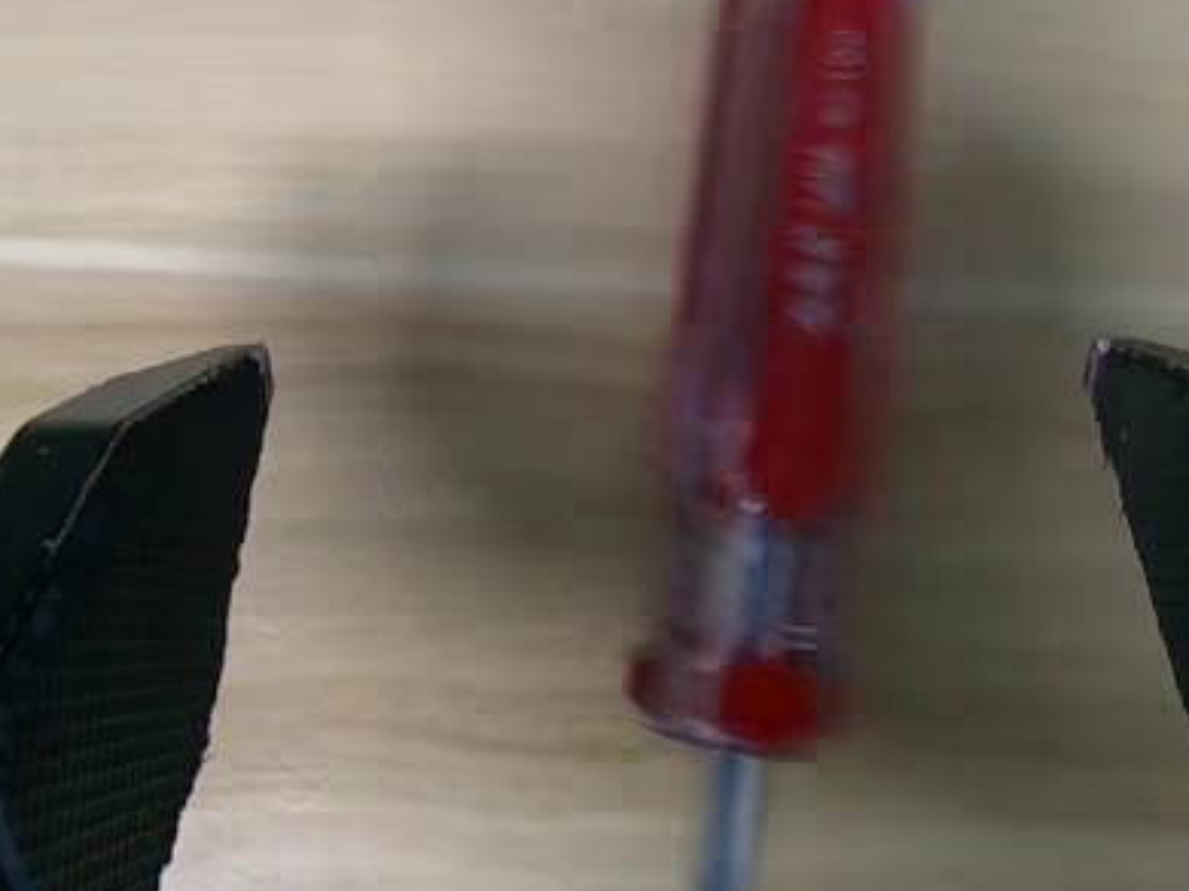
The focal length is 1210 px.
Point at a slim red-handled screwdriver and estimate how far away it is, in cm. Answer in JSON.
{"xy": [778, 364], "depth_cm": 12.6}
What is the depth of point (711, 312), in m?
0.132
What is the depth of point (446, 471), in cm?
13.3
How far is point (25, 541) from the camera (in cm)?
6.6
